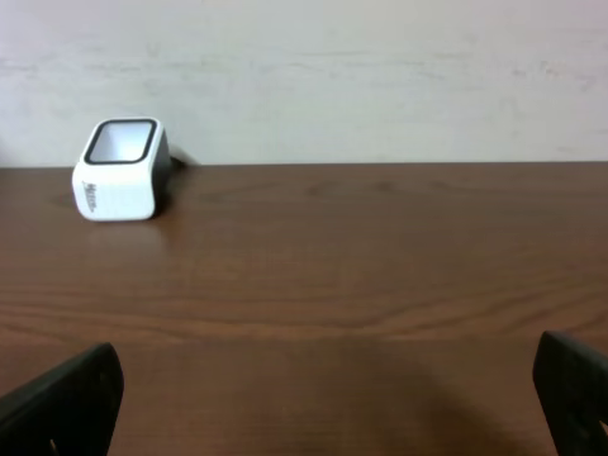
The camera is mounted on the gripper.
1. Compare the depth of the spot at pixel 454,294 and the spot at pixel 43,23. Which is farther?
the spot at pixel 43,23
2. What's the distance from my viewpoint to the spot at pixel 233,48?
20.3 inches
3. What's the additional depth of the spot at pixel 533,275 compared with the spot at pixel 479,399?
4.3 inches
